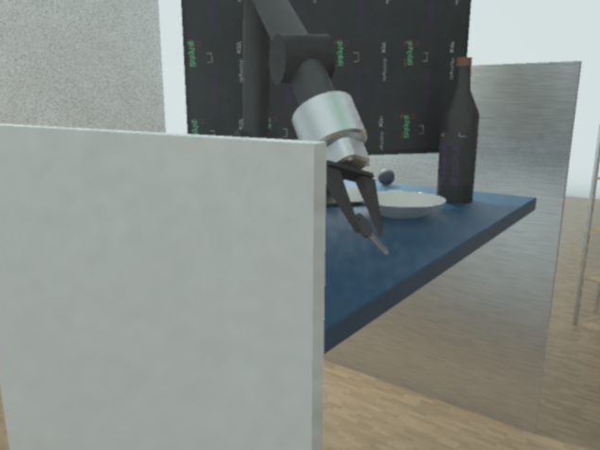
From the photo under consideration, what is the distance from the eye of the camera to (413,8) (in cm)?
115.7

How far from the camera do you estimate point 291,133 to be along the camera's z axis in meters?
1.162

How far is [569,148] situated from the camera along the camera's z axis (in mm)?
1412

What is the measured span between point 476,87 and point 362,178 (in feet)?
3.489

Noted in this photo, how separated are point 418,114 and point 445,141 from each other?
0.100 m

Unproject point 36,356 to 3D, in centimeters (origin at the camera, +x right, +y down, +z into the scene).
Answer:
(-44.8, 22.4, 88.9)

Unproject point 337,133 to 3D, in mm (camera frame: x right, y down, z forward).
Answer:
(39, -94, 555)

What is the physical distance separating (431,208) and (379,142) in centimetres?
26.6

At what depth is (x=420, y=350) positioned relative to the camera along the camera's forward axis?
1.776 m

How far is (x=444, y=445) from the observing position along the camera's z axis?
1548 millimetres

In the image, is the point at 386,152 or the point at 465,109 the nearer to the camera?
the point at 465,109

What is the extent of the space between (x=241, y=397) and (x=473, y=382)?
1.277 meters

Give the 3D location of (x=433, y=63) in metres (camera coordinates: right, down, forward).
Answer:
(0.290, -0.353, 1.195)

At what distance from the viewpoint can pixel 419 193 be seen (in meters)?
1.126

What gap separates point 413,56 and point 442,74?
7.9 cm

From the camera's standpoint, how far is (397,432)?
1601 millimetres

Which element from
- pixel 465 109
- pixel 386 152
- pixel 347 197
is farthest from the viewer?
pixel 386 152

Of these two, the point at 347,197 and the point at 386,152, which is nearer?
the point at 347,197

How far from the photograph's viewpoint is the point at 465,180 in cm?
116.0

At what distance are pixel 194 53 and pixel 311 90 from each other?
57.8cm

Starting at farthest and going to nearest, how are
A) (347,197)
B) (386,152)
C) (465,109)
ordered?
(386,152)
(465,109)
(347,197)

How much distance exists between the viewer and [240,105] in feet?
3.690
